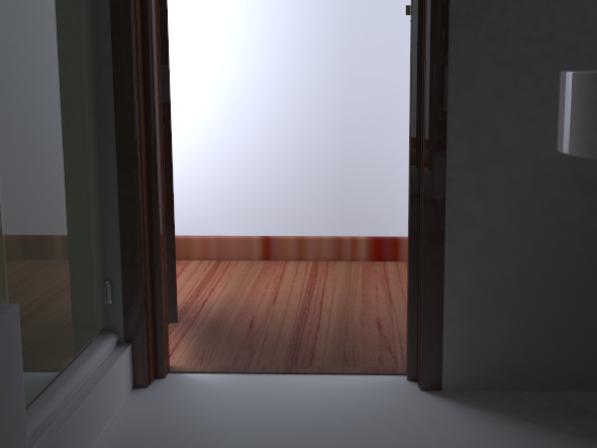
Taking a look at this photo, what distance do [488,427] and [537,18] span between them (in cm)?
103

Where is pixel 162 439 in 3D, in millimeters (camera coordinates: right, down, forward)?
(-323, 513, 2154)

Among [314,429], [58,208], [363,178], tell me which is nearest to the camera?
[58,208]

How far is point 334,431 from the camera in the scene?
7.15ft

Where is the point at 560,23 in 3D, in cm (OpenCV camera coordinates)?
(66, -51, 224)

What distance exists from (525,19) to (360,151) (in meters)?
1.72

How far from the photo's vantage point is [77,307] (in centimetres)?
219

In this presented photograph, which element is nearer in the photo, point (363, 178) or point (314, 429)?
point (314, 429)

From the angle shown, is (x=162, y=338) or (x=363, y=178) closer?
(x=162, y=338)

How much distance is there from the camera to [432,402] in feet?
7.73

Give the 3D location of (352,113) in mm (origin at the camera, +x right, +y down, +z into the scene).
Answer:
(234, -482, 3887)

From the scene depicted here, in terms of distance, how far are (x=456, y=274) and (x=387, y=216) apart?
5.23 feet

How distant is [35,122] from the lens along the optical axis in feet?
6.27

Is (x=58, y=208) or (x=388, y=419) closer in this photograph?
(x=58, y=208)

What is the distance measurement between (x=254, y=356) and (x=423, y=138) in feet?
2.87

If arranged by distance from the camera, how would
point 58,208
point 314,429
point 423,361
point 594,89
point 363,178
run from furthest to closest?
1. point 363,178
2. point 423,361
3. point 314,429
4. point 58,208
5. point 594,89

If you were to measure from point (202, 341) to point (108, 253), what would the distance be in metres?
0.57

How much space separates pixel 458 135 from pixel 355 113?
1.61m

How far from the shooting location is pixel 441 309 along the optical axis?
2390 mm

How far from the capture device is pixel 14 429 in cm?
165

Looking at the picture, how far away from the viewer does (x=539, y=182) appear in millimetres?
2311

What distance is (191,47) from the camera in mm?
3889

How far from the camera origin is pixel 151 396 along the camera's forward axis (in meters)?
2.43
